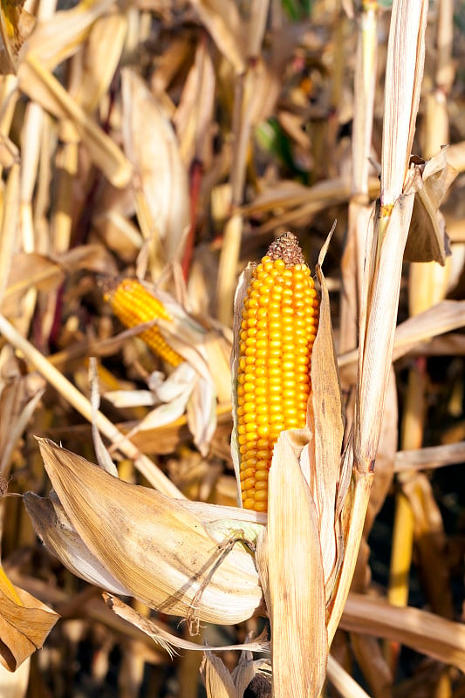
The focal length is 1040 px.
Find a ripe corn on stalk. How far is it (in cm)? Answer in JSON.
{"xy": [274, 361], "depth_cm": 65.2}
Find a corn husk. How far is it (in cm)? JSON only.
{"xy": [148, 543], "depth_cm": 61.5}
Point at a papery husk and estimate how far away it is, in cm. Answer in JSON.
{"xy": [324, 435], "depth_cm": 63.2}
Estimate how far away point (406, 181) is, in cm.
62.5
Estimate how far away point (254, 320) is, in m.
0.660
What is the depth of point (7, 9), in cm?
85.7
